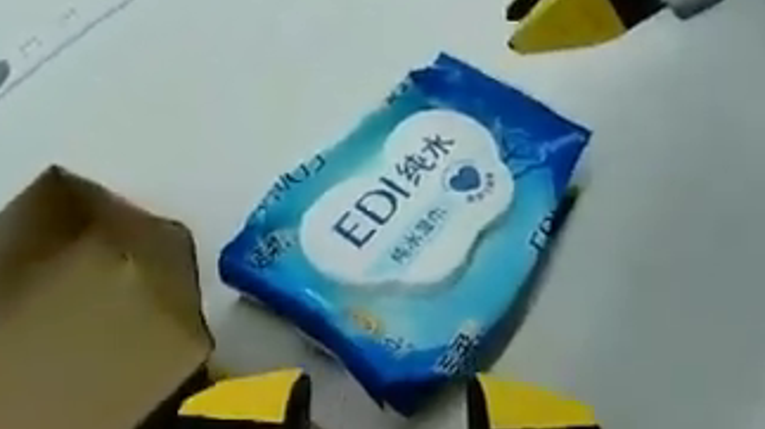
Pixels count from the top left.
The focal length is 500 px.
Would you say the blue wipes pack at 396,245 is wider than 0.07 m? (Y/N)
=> Y
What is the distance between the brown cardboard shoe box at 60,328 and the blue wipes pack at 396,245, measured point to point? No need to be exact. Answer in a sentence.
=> I get 0.16 m.
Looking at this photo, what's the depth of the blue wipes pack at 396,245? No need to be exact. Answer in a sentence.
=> Its depth is about 0.21 m.
